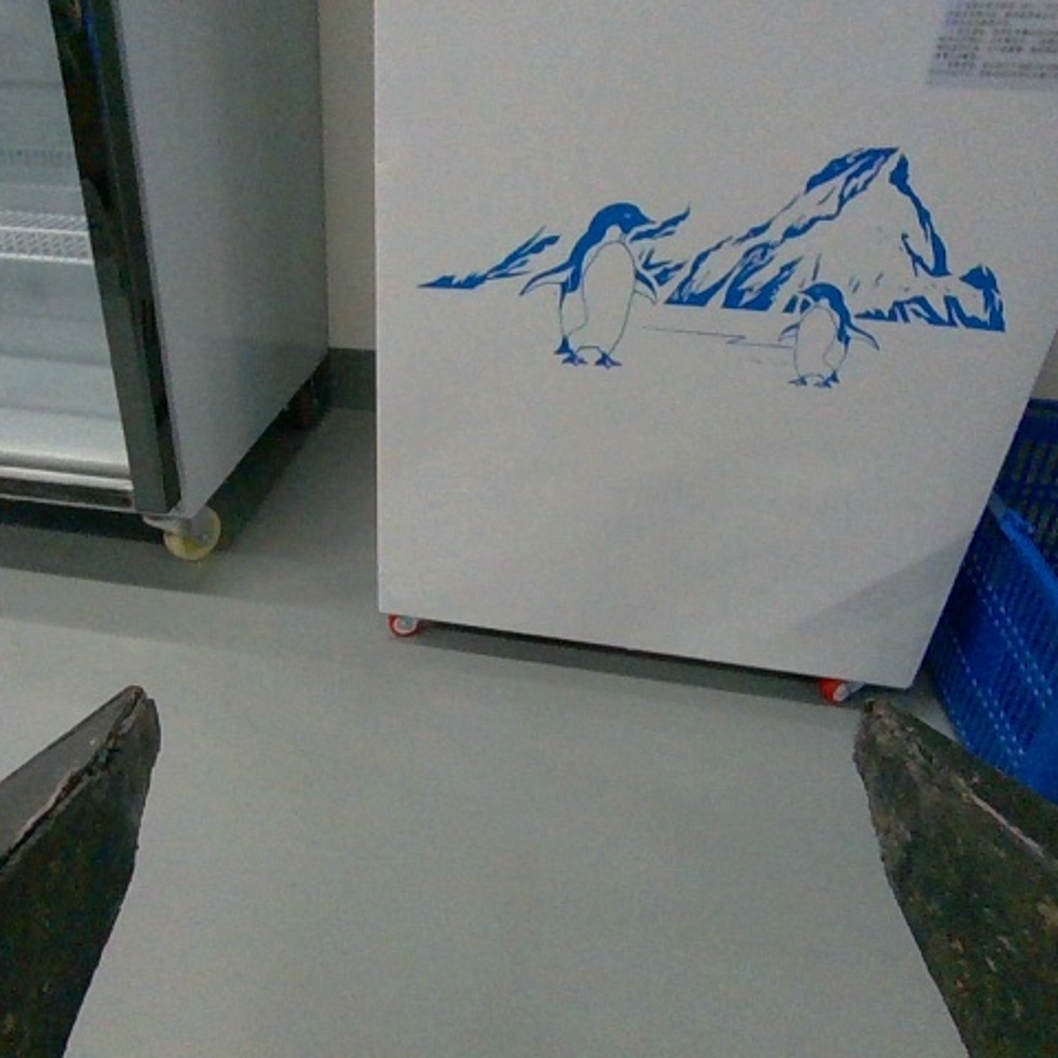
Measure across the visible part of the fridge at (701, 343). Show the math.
Physical span: about 49.4 cm
Edge pixels: (378, 343), (1048, 343)
Apparent span = 1048 - 378 = 670 px
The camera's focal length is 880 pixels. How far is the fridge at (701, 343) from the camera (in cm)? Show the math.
Distance = focal length * physical span / apparent span = 880 * 49.4 / 670 = 64.9 cm
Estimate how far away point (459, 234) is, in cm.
66.6
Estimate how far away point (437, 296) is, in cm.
69.6
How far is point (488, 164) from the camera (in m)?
0.636
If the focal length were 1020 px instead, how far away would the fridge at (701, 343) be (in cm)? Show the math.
Distance = focal length * physical span / apparent span = 1020 * 49.4 / 670 = 75.2 cm
